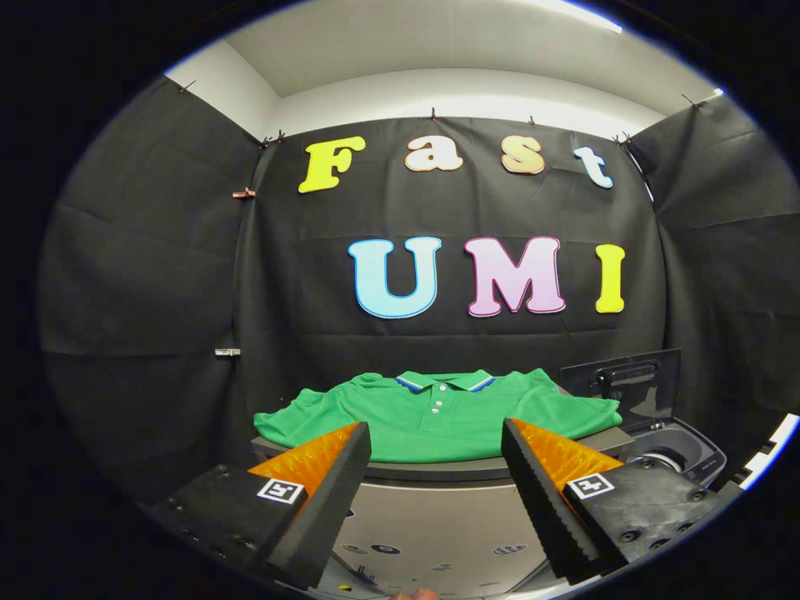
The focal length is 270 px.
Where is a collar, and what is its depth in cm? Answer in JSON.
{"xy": [472, 382], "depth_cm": 41.3}
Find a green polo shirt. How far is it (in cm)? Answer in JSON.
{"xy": [434, 415], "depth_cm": 31.7}
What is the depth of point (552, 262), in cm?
92.4
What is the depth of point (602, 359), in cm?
90.2
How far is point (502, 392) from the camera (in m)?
0.377
